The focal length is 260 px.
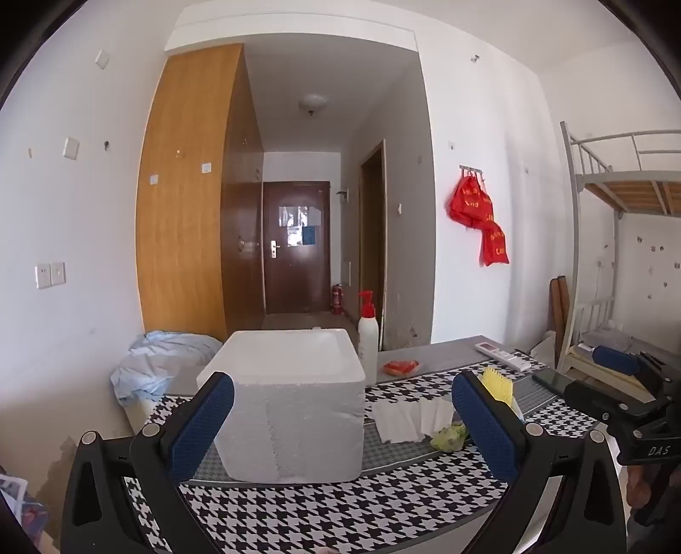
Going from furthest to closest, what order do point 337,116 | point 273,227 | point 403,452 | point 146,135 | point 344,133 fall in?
point 273,227 → point 344,133 → point 337,116 → point 146,135 → point 403,452

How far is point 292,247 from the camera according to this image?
3.886m

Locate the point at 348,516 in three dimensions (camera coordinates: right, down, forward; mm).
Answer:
(7, 252, 222)

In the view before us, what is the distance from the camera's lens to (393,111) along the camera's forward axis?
5.999 ft

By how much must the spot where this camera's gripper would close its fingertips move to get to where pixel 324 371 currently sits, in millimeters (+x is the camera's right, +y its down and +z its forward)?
(-19, 44, 137)

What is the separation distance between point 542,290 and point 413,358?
196.6 cm

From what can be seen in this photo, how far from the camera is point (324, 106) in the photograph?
2.248 metres

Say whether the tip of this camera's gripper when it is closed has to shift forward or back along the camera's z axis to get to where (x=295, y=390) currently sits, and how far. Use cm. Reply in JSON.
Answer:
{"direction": "forward", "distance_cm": 11.2}

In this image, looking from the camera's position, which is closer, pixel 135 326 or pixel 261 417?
pixel 261 417

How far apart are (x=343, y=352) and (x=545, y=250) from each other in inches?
91.40

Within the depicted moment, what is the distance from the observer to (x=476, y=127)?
141.8 cm

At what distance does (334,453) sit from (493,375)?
0.983 ft

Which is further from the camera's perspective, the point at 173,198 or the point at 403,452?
the point at 173,198

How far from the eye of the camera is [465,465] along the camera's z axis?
284 millimetres

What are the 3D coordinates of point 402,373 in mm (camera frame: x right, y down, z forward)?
(133, 172, 559)

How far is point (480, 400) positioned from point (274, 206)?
4.036m

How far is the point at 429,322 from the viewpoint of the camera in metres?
1.633

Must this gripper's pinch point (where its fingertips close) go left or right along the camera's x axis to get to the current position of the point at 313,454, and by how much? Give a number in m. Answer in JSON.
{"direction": "left", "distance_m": 0.033}

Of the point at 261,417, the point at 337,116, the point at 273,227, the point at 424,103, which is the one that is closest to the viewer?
the point at 261,417

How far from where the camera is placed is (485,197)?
1.418 m

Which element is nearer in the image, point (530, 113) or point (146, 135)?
point (146, 135)

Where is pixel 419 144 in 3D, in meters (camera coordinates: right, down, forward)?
(0.532, -1.056, 1.546)

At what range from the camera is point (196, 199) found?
1257 mm

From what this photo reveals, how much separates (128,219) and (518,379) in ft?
6.143

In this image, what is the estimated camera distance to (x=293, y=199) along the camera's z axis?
12.312 feet

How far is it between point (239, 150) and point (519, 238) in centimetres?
226.0

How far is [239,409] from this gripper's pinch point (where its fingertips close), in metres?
0.173
